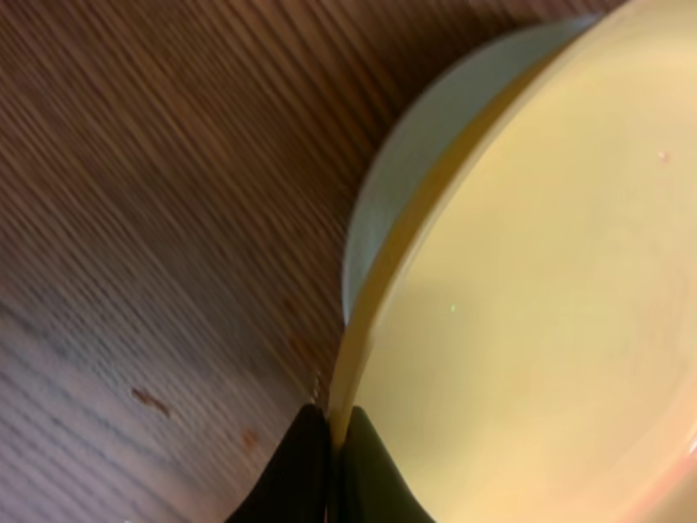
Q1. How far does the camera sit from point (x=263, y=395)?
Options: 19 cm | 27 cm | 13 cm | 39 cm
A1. 19 cm

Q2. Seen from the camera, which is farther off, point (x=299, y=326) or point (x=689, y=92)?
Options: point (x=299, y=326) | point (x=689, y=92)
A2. point (x=299, y=326)

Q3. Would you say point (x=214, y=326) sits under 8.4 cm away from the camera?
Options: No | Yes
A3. No

